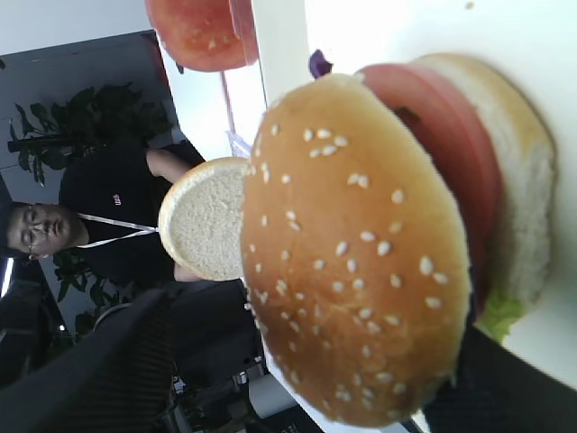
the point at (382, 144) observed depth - 84mm
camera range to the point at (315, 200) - 87mm
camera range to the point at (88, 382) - 76mm
